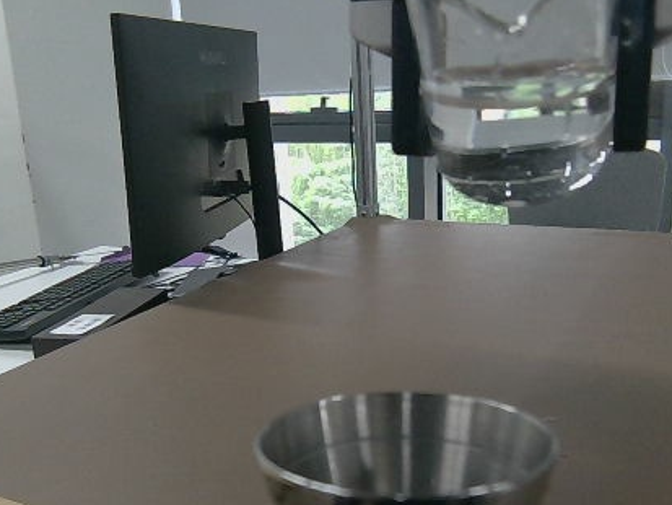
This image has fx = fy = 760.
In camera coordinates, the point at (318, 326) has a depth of 83.7 cm.
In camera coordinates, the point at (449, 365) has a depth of 70.5 cm.
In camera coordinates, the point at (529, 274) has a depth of 100.7 cm.
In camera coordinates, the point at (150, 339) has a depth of 82.2 cm.
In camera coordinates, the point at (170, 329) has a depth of 85.0 cm.
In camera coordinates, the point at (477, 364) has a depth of 70.6 cm.
